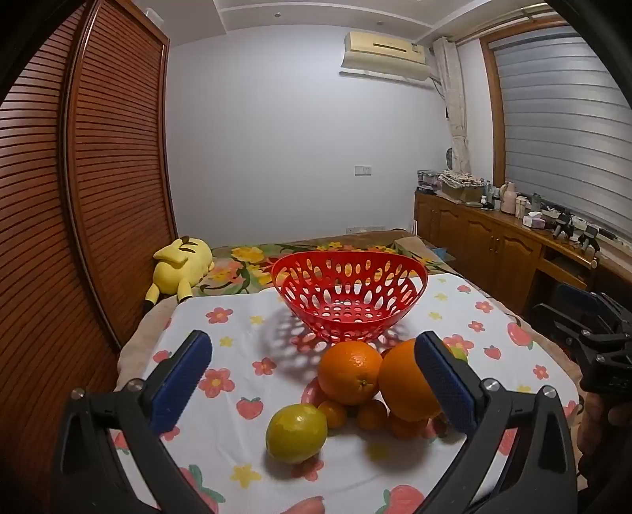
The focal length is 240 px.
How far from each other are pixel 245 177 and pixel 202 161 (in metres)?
0.44

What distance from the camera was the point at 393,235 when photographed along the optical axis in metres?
1.66

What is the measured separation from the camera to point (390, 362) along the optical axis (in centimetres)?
20.4

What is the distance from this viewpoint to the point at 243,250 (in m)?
1.47

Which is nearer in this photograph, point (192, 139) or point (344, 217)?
point (192, 139)

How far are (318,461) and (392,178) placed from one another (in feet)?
7.96

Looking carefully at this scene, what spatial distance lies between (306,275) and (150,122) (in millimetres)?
1124

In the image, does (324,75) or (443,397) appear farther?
(324,75)

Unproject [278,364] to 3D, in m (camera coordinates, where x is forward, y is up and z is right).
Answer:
(0.331, -0.149, -0.051)

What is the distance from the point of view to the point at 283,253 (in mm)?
1452

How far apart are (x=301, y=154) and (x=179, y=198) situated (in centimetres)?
122.1

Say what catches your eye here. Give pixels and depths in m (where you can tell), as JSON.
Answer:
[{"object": "yellow plush toy", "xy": [180, 269], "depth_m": 0.935}, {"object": "yellow-green lemon", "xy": [296, 433], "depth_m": 0.179}, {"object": "empty red perforated basket", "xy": [350, 301], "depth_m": 0.478}, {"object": "cluttered wooden cabinet", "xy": [494, 237], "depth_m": 1.314}, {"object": "slatted wooden wardrobe", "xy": [99, 178]}, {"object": "flowered tablecloth", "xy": [237, 316], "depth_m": 0.440}]

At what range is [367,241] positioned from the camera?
157.5 centimetres

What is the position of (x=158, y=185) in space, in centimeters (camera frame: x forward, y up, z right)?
(102.6, 39.9, -79.8)

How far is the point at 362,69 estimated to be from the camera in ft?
5.62

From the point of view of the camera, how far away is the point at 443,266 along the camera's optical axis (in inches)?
48.32

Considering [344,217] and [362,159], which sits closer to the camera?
[362,159]

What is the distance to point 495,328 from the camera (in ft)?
1.16
